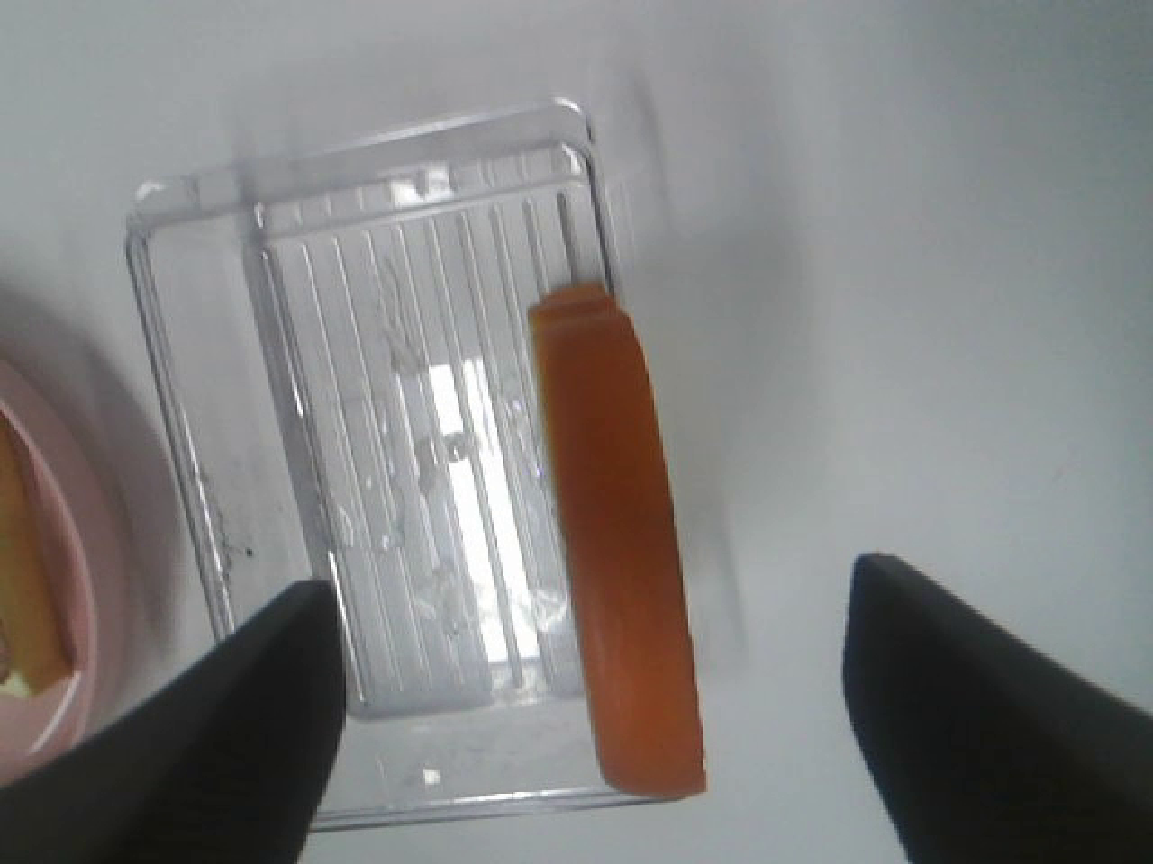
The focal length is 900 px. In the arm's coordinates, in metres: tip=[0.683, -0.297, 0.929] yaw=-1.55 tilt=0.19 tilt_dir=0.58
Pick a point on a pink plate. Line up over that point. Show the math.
Pink plate: pixel (42, 724)
Spot straight below the gripper: (624, 553)
Gap right in the image ≈ -0.210 m
Gap up in the image ≈ -0.121 m
Image right, in the arm's axes = (cos(yaw), sin(yaw)) = (cos(-1.55), sin(-1.55)) = (0.021, -1.000)
Image up, in the arm's axes = (-sin(yaw), cos(yaw)) = (1.000, 0.021)
Move = gap right × image right + gap up × image up = -0.210 × (0.021, -1.000) + (-0.121) × (1.000, 0.021) = (-0.125, 0.207) m
New position = tip + move = (0.683, -0.297) + (-0.125, 0.207) = (0.558, -0.090) m
Length of the move = √((-0.125)² + 0.207²) = 0.242 m
Already lined up (within 0.02 m)? 0.242 ≥ 0.02, so no
